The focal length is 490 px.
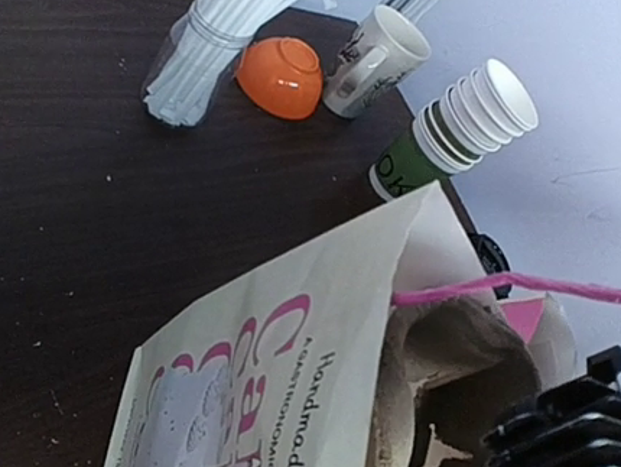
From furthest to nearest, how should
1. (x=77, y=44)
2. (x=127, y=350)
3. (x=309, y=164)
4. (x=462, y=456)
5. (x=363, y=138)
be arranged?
(x=363, y=138) → (x=309, y=164) → (x=77, y=44) → (x=127, y=350) → (x=462, y=456)

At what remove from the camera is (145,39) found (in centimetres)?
50.1

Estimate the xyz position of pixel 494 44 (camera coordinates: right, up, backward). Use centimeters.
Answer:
(29.2, 30.3, -69.8)

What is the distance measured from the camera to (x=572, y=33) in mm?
601

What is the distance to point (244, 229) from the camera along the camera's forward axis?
0.460 metres

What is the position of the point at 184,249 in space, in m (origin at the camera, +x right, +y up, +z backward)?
(-0.109, -0.013, -0.411)

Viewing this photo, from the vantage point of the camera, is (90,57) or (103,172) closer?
(103,172)

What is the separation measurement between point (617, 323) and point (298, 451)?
2.171ft

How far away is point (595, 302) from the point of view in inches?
24.31

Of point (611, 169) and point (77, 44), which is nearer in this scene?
point (77, 44)

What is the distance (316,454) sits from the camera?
0.340 feet

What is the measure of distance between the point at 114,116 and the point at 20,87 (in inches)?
3.83

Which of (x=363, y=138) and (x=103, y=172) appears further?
(x=363, y=138)

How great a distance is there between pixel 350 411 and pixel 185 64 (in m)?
0.374

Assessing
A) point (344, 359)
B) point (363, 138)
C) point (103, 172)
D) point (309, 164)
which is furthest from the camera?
point (363, 138)

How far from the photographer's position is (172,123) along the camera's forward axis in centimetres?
45.5

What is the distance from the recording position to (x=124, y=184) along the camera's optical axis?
405 millimetres

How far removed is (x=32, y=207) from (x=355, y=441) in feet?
1.130

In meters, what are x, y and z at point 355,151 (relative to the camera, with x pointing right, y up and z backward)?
(0.059, 0.106, -0.620)

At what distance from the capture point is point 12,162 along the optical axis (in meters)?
0.350

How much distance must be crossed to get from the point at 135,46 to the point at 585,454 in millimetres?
541

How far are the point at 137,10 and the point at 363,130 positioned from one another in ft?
1.096

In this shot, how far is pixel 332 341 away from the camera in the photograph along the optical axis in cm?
12.3
